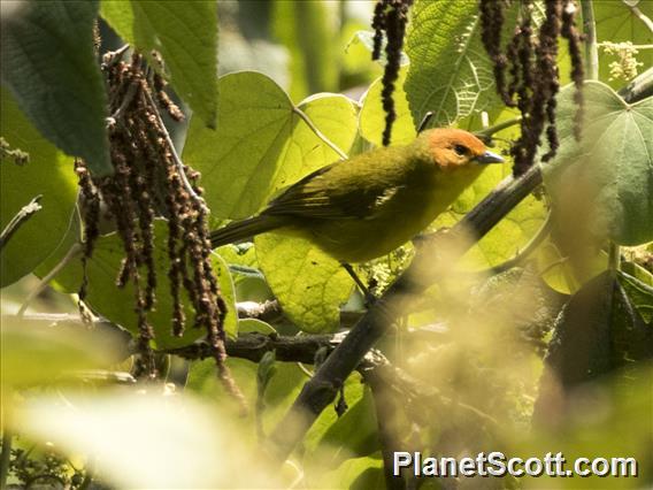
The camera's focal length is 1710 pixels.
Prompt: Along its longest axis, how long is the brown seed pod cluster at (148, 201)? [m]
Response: close to 0.156 m

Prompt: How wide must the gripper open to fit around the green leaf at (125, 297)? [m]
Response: 0.056 m

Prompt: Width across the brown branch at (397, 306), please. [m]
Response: Around 0.013 m, I'd say.

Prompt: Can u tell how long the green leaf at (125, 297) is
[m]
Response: 0.090 m or so.

